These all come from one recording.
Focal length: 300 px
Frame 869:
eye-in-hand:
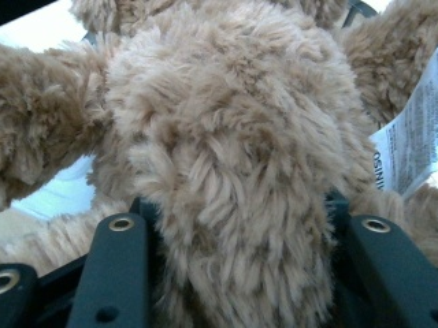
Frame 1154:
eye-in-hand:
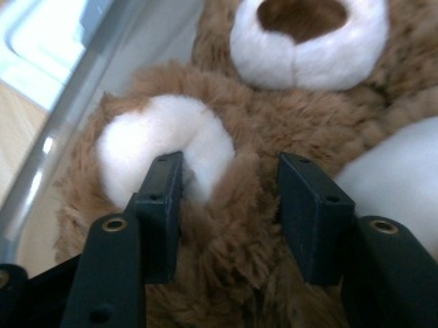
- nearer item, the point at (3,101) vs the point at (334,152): The point at (334,152)
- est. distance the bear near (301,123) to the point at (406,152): 4.7 cm
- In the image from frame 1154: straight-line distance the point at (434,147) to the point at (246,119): 6.5 cm
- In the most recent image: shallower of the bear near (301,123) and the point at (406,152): The point at (406,152)
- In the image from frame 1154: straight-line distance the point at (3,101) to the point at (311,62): 23.4 cm
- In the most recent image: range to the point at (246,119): 12.3 cm
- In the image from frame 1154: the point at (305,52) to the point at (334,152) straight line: 4.3 cm
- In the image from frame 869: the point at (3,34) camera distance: 38.6 cm
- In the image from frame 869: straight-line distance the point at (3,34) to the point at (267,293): 48.8 cm
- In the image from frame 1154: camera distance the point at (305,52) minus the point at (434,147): 4.5 cm
